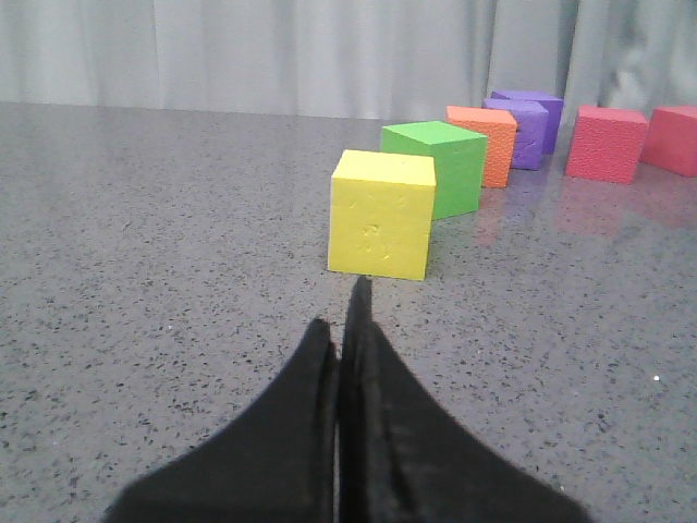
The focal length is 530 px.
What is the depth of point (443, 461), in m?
0.07
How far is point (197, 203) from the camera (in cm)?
42.7
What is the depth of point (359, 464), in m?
0.08
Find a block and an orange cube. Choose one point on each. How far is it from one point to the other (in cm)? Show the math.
Block: pixel (383, 193), depth ≈ 30.7 cm
Orange cube: pixel (497, 124), depth ≈ 47.4 cm
Offset across the image ≈ 13.3 cm
Depth offset = 47.4 − 30.7 = 16.7 cm
Straight-line distance = √(offset across the image² + depth offset²) = √(13.3² + 16.7²) = 21.3 cm
